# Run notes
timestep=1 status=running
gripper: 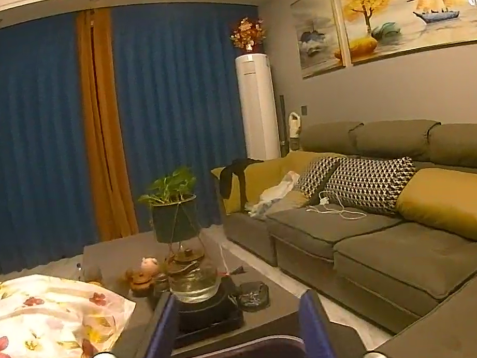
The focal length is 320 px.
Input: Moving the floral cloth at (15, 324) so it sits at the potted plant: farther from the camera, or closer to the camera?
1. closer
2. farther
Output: 2
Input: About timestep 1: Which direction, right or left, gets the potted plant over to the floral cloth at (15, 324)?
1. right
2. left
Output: 2
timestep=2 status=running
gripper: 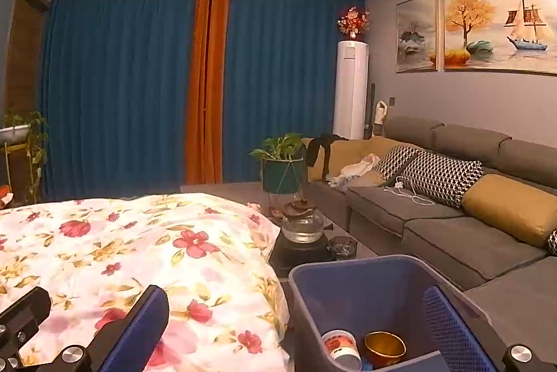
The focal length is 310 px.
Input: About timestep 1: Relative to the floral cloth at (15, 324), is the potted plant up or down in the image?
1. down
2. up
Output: 2
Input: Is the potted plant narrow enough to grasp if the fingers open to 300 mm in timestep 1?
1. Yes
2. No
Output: 1
